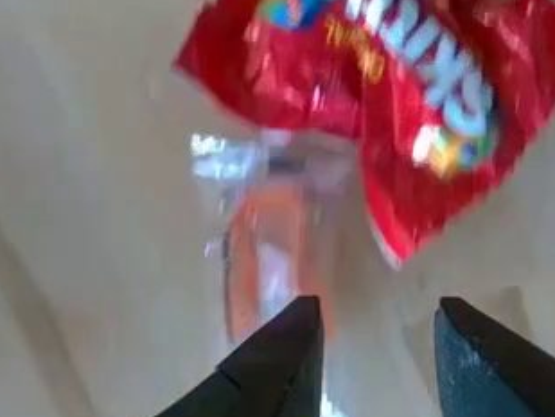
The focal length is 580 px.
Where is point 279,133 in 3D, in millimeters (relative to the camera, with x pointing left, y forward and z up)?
(-1, 144, 18)

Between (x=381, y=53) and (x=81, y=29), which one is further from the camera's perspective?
(x=81, y=29)

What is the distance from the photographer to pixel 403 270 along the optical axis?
0.143 m

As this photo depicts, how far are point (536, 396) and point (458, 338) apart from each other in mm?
20

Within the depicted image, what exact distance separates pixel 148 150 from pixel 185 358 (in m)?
0.055

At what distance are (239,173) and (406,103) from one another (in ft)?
0.155

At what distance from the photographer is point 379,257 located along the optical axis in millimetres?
143

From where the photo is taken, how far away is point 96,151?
151 mm

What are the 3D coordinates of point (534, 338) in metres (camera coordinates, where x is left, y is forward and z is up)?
(-0.065, 0.140, -0.033)

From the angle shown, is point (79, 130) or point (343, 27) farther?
point (79, 130)

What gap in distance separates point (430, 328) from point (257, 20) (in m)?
0.084

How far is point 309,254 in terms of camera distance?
0.479ft

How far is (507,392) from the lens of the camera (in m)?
0.069

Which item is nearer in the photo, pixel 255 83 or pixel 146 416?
pixel 255 83

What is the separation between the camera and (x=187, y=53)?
123 mm

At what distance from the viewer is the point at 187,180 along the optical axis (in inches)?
5.84

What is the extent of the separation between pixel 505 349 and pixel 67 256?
115 mm

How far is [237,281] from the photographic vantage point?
0.149 metres

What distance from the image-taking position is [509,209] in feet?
0.452

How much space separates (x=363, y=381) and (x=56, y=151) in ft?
0.320

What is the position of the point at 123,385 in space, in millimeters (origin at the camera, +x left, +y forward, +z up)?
(41, 157, -47)
